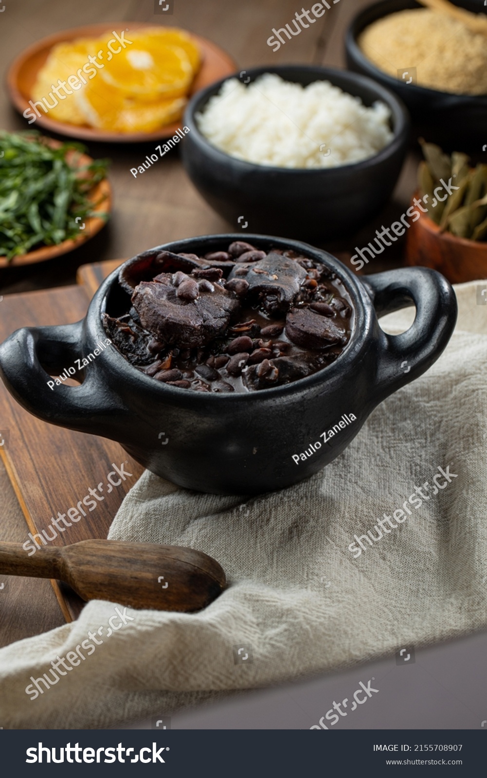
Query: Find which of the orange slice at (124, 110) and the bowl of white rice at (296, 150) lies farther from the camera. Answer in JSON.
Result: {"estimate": "orange slice"}
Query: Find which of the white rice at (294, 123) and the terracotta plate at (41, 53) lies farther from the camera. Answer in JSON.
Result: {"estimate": "terracotta plate"}
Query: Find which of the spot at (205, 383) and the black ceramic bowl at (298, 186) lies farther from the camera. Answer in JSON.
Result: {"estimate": "black ceramic bowl at (298, 186)"}
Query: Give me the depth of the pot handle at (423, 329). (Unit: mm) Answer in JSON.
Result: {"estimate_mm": 589}
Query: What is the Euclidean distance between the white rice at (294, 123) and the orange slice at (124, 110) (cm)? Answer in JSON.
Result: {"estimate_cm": 17.2}
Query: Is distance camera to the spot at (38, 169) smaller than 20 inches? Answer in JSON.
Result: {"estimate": false}
